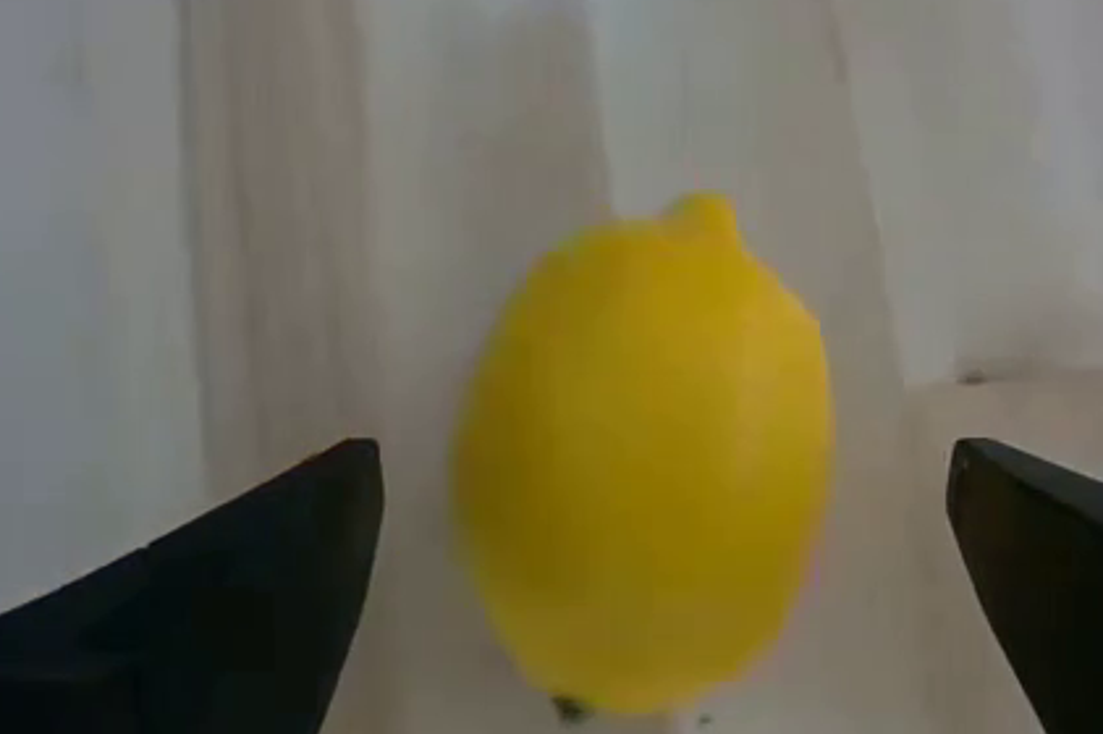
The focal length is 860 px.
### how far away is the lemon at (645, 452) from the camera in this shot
3.8 in

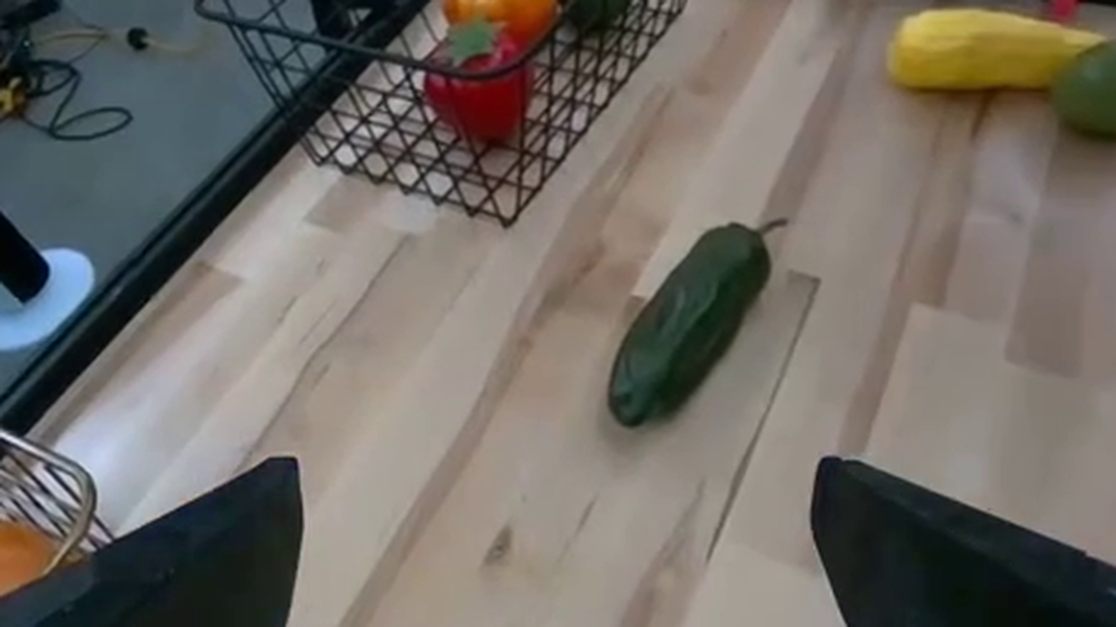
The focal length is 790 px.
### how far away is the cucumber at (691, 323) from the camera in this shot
14.4 in

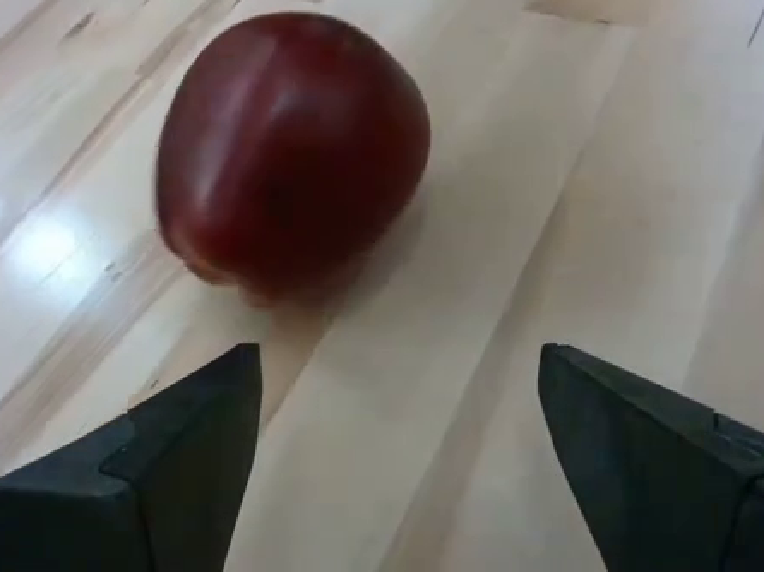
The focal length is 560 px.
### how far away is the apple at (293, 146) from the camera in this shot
4.9 in

